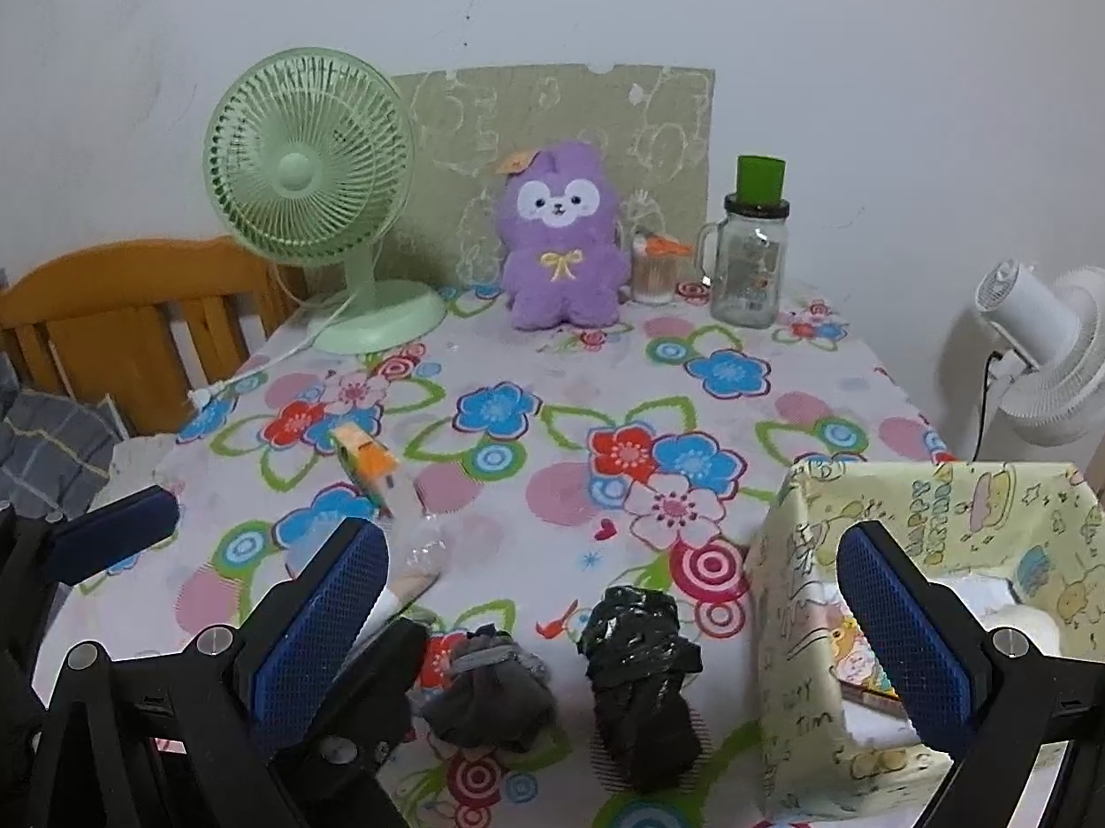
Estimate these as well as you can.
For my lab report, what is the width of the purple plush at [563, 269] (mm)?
128 mm

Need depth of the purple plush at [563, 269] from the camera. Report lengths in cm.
56.8 cm

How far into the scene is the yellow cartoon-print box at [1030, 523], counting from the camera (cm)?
25.3 cm

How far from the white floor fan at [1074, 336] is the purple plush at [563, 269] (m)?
0.707 m

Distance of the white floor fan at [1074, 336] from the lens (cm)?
56.2 cm

